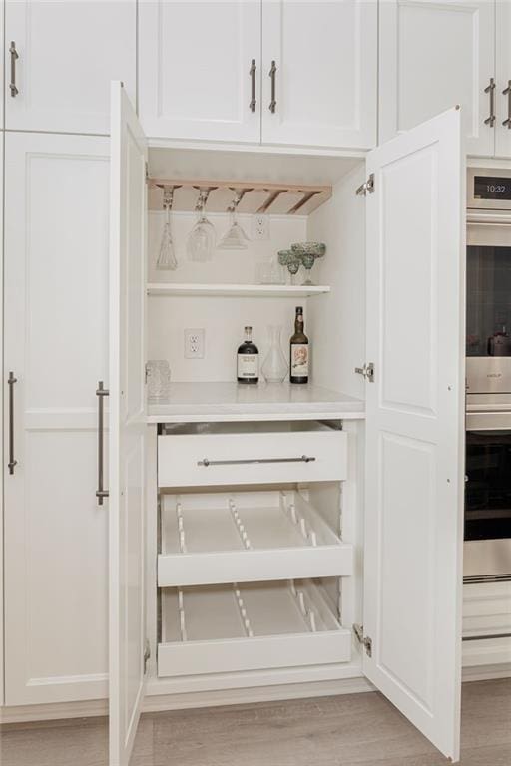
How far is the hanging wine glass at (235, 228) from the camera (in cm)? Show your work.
Edge pixels: (246, 187), (233, 250)
Real span ≈ 24.7 cm
Span in the image = sqrt((246 - 233)^2 + (250 - 187)^2) = 64 px
Focal length ≈ 610 px
Depth = focal length * real span / span in the image = 610 * 24.7 / 64 = 235.4 cm
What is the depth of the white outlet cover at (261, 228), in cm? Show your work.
Edge pixels: (261, 214), (261, 240)
Real span ≈ 10.9 cm
Span in the image = 240 - 214 = 26 px
Depth = focal length * real span / span in the image = 610 * 10.9 / 26 = 255.7 cm
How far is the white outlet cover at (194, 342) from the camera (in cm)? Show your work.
Edge pixels: (194, 329), (194, 359)
Real span ≈ 12.9 cm
Span in the image = 359 - 329 = 30 px
Depth = focal length * real span / span in the image = 610 * 12.9 / 30 = 262.3 cm
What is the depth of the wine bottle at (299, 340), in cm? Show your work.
Edge pixels: (299, 306), (299, 384)
Real span ≈ 32.7 cm
Span in the image = 384 - 306 = 78 px
Depth = focal length * real span / span in the image = 610 * 32.7 / 78 = 255.7 cm
